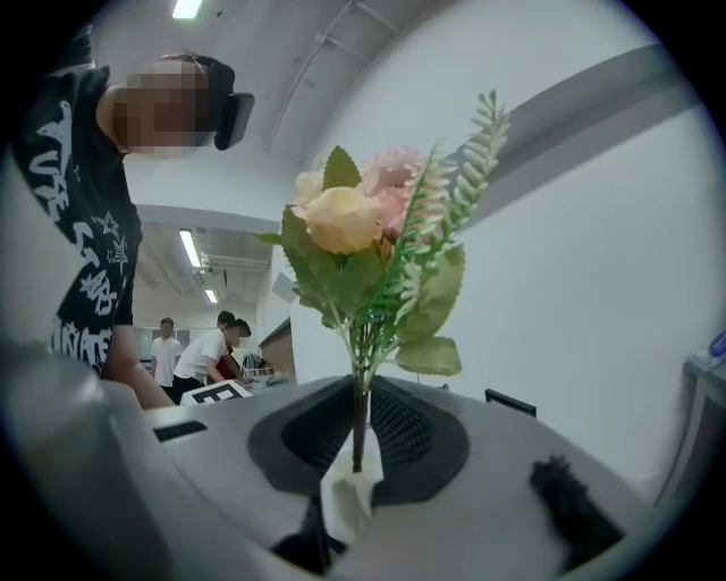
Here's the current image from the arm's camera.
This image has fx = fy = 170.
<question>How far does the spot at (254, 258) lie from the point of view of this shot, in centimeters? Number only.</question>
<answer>328.2</answer>
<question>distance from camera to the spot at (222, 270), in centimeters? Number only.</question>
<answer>298.1</answer>
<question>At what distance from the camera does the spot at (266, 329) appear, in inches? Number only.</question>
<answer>127.9</answer>
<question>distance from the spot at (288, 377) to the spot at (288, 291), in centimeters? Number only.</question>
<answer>100.4</answer>
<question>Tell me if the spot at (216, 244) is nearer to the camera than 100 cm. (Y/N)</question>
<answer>N.</answer>
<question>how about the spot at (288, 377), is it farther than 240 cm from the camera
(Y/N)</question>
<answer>N.</answer>
